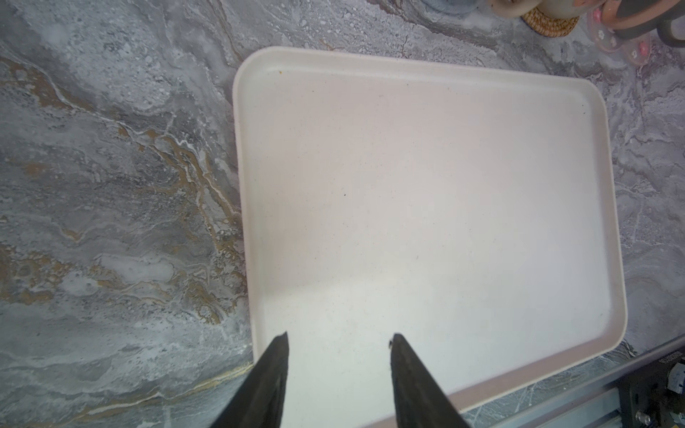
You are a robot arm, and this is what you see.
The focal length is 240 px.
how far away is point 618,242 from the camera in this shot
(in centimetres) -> It's 26.4cm away.
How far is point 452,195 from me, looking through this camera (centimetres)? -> The depth is 21.5cm.
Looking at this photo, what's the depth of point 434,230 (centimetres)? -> Around 20.8cm.
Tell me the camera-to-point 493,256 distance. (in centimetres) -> It's about 22.6cm away.
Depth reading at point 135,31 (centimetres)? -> I'd estimate 15.3cm.
